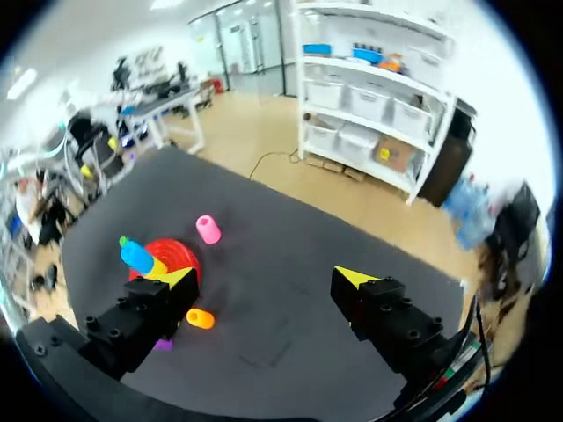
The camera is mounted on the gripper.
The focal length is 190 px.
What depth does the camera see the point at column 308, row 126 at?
1.424m

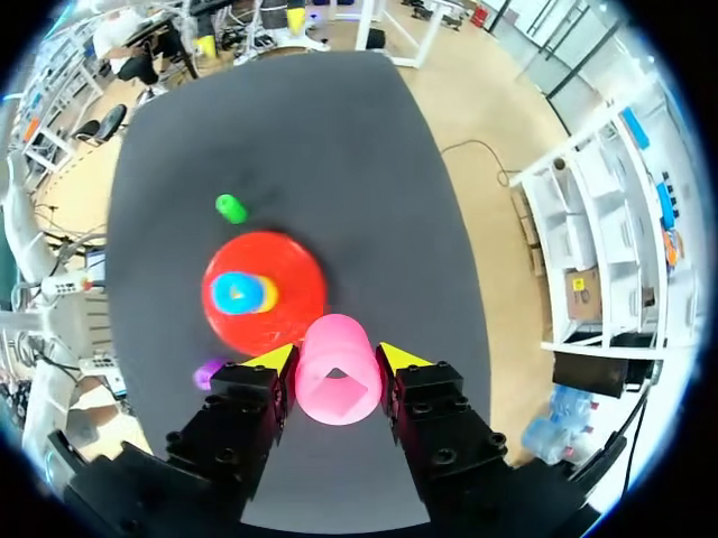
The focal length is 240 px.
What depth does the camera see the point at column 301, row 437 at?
0.288m

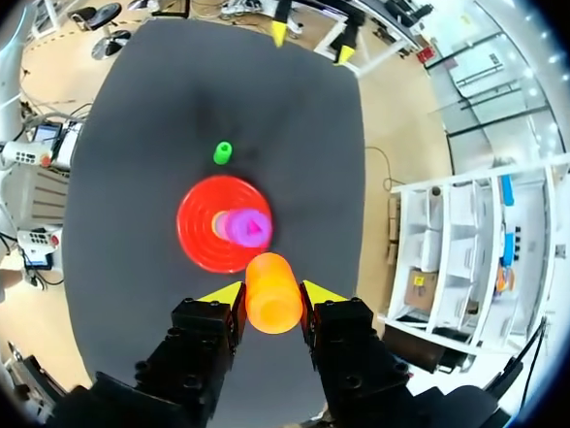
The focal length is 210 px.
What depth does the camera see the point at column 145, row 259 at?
0.301m

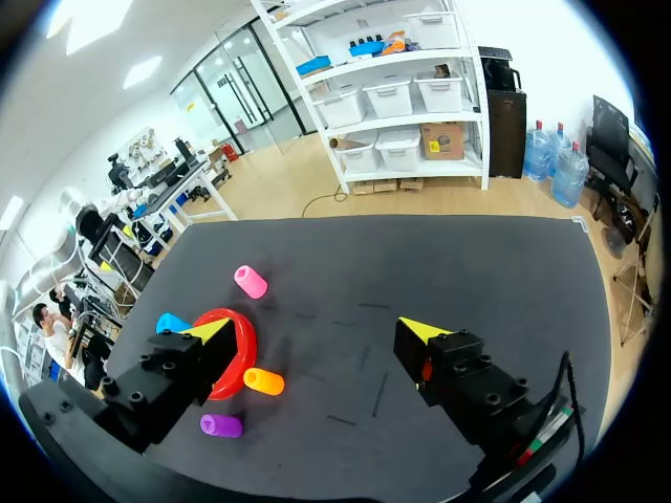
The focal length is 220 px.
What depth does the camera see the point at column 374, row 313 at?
0.287m

